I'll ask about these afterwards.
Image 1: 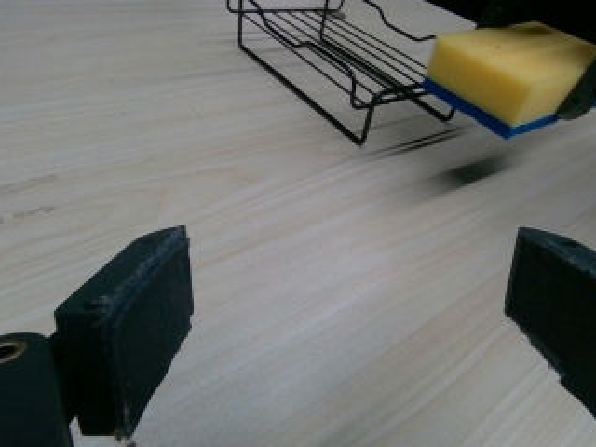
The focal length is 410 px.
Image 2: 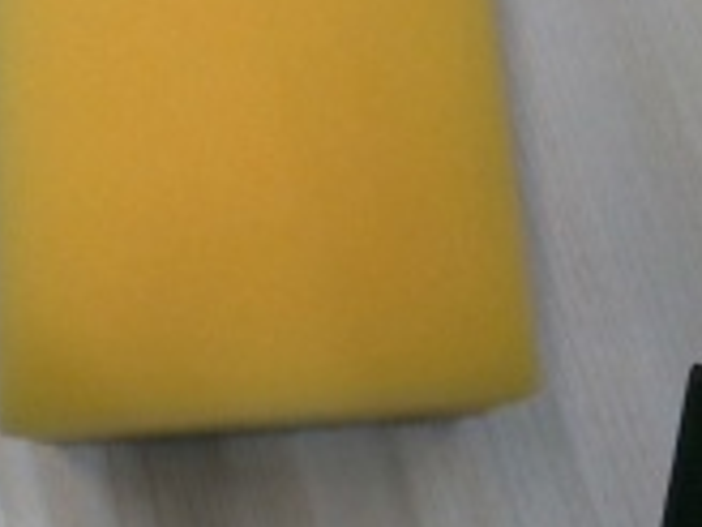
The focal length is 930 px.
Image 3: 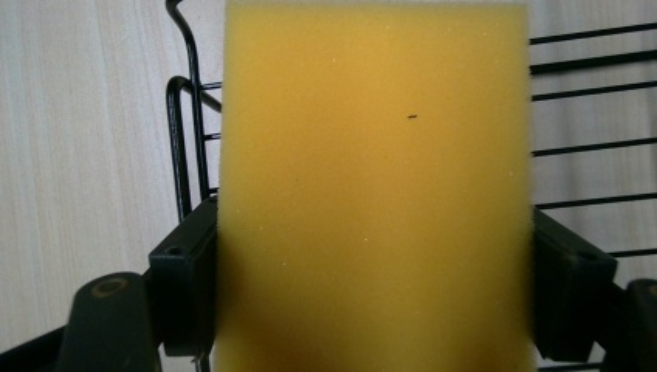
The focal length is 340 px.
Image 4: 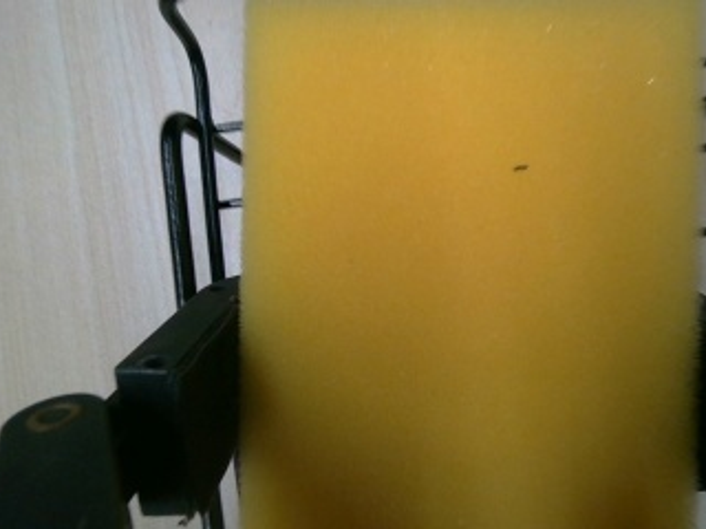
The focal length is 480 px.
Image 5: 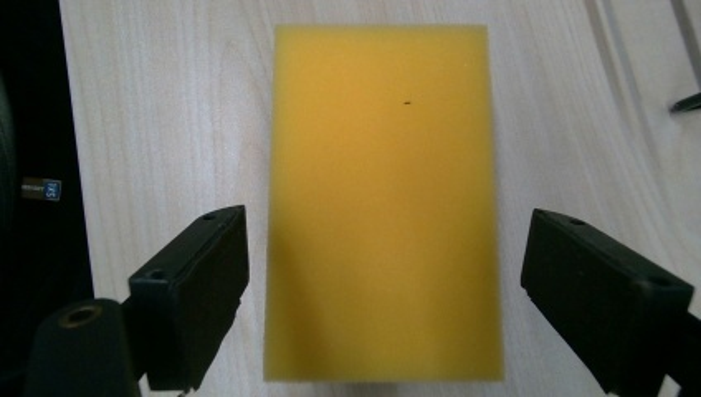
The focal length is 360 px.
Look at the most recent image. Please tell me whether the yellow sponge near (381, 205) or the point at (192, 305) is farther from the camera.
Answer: yellow sponge near (381, 205)
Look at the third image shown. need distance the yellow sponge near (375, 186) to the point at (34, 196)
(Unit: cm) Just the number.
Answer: 17
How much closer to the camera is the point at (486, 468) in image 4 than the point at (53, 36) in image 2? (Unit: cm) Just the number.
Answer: 6
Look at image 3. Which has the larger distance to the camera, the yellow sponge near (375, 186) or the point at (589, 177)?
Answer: point at (589, 177)
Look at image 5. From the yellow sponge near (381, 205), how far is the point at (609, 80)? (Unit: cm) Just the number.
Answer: 12
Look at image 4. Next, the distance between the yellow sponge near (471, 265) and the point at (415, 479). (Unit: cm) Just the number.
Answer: 3
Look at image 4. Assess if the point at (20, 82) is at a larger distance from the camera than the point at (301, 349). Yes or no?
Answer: Yes.
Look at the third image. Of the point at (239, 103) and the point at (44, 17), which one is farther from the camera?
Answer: point at (44, 17)
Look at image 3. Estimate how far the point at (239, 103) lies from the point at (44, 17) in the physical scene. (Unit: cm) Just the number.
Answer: 16
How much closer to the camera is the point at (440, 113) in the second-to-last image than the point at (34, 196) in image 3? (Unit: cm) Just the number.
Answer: 9
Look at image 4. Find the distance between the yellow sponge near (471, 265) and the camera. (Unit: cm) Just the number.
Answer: 6
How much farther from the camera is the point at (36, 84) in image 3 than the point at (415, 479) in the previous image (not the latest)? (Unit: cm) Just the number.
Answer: 9
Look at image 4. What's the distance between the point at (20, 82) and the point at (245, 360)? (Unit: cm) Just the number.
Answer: 14
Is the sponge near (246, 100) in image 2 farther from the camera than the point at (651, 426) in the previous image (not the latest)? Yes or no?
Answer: Yes.
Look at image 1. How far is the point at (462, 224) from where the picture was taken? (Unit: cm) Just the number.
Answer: 26
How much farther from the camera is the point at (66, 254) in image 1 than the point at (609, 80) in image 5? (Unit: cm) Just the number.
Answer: 5
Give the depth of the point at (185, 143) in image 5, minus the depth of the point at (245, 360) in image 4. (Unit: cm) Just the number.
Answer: 8
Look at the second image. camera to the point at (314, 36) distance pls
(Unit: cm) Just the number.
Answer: 13
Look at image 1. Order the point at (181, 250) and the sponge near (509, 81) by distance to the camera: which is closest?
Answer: point at (181, 250)
